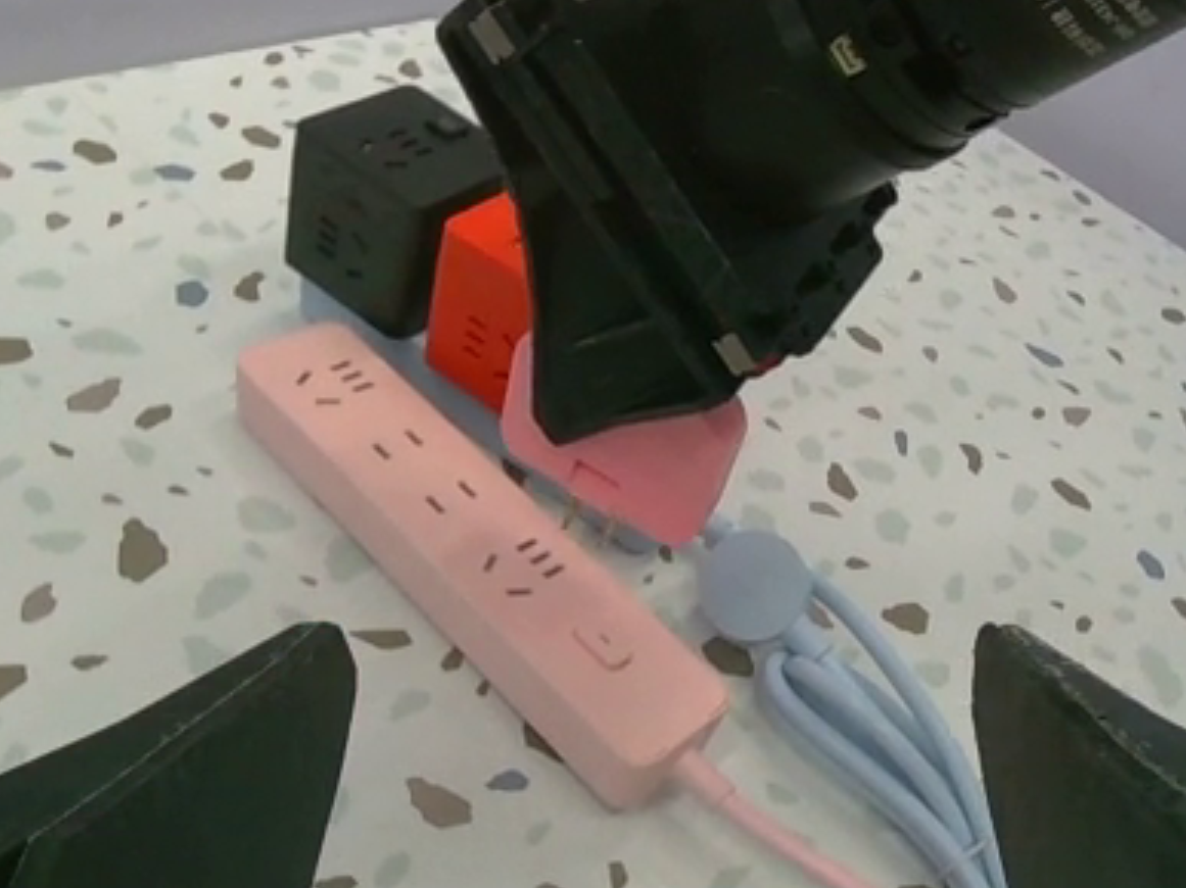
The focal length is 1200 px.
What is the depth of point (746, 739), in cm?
38.3
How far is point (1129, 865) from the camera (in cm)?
9.4
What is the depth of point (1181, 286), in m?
0.715
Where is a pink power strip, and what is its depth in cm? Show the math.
Position in the image: (537, 613)
Edges: (417, 607), (527, 496)
Apparent span = sqrt((527 - 417)^2 + (607 - 496)^2) = 156 px
True span ≈ 4.9 cm
Distance from the camera = focal length * true span / apparent span = 1200 * 4.9 / 156 = 37.7 cm
